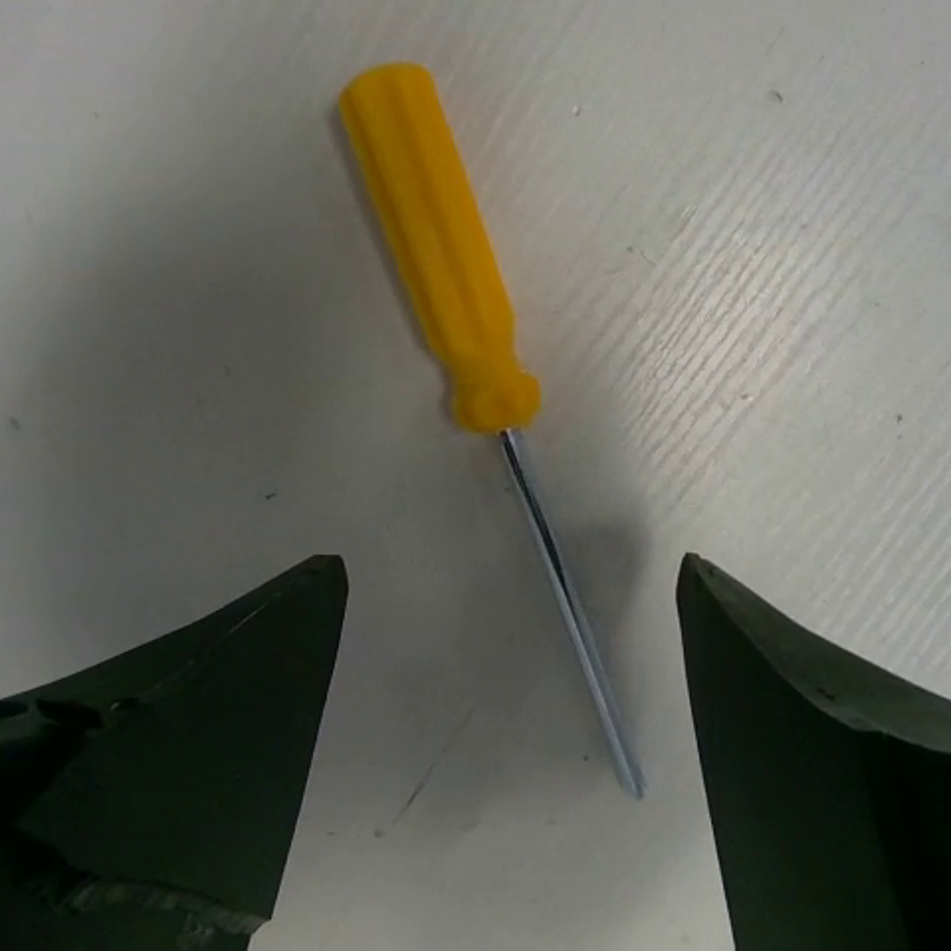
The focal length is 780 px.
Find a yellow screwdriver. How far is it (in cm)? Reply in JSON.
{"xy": [393, 117], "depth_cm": 13.4}
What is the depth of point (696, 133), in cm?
15.3
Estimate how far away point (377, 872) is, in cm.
18.7
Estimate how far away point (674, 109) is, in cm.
15.2
